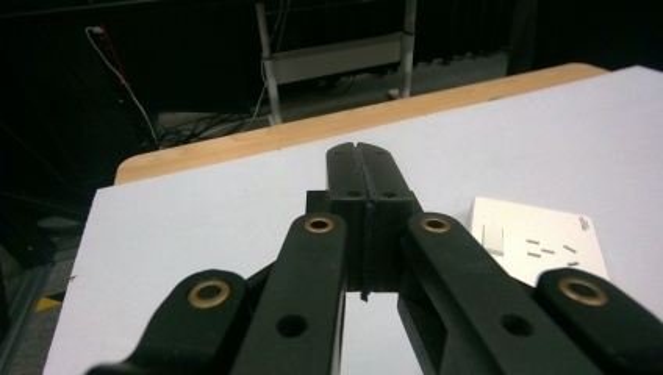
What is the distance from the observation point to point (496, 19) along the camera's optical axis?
256.0cm

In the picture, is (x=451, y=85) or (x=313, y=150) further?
(x=451, y=85)

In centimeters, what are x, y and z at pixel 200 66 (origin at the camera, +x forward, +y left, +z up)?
(180.2, 69.6, 64.8)

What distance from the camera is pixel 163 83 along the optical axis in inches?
73.44

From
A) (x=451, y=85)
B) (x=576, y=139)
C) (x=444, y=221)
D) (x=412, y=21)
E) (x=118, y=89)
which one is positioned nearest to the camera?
(x=444, y=221)

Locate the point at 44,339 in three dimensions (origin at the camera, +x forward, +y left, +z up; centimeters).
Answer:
(99.3, 84.5, -44.8)

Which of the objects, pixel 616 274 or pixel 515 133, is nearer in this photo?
pixel 616 274

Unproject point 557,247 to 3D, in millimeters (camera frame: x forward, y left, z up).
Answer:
(241, -161, -43)

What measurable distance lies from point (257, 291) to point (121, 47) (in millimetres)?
2152

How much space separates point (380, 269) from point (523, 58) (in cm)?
166.6

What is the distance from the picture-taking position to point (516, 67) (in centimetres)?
149.7

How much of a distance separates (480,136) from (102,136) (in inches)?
55.08

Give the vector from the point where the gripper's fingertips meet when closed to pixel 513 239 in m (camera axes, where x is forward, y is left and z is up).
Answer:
(0.138, -0.124, -0.036)

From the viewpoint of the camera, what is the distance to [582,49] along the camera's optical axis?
1.141 metres

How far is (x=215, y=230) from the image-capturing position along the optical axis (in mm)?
311

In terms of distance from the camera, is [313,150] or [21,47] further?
[21,47]

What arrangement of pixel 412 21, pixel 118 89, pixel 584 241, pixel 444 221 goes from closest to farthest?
pixel 444 221, pixel 584 241, pixel 118 89, pixel 412 21

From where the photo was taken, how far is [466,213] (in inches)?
12.18

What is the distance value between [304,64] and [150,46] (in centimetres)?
80.1

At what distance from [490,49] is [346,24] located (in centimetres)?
130.6

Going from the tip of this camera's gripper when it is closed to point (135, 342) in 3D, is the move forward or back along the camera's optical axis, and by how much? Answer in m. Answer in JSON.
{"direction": "forward", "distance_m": 0.115}

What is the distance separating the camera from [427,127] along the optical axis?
0.444 m

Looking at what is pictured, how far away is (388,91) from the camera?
223.5 cm

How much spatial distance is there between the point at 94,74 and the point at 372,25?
1608mm

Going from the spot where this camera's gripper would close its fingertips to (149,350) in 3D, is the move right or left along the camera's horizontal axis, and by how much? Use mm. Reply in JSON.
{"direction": "left", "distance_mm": 36}

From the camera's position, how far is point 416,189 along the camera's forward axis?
34.1 centimetres

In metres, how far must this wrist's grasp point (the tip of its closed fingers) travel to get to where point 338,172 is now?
0.015
